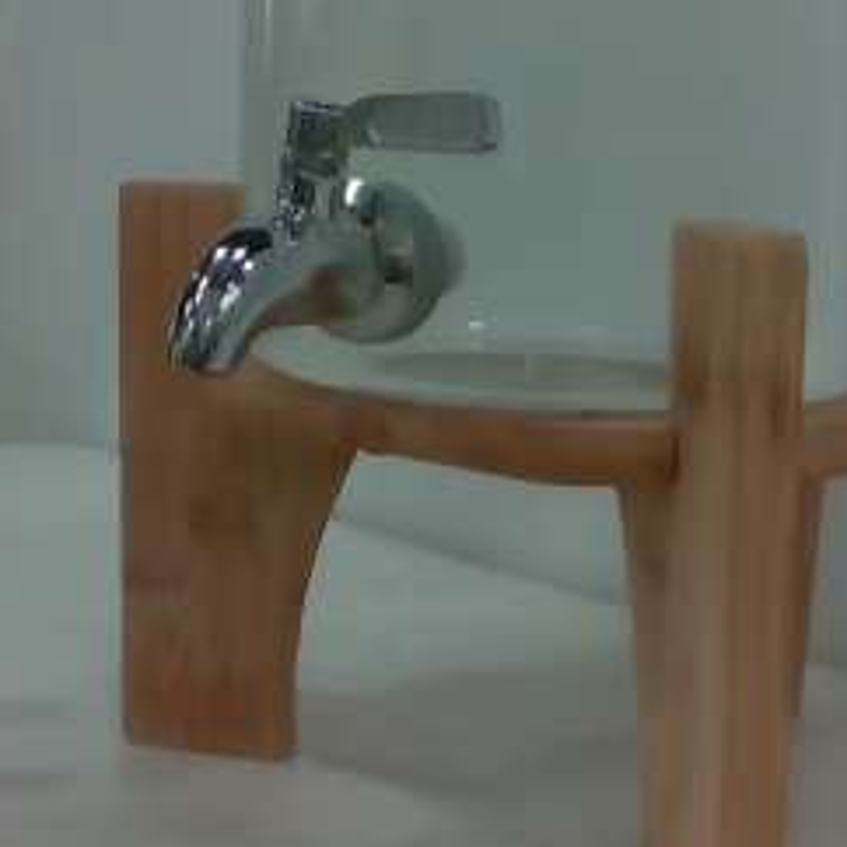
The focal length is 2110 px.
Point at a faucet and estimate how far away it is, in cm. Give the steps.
Location: (327, 243)
Opposite edges: (277, 196), (442, 295)
Span in pixels = sqrt((442 - 277)^2 + (295 - 196)^2) = 192 px
Physical span ≈ 4.0 cm
Distance = focal length * physical span / span in pixels = 2110 * 4.0 / 192 = 44.0 cm
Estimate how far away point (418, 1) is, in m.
0.43
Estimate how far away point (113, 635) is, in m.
0.65
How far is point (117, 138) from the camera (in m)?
0.85
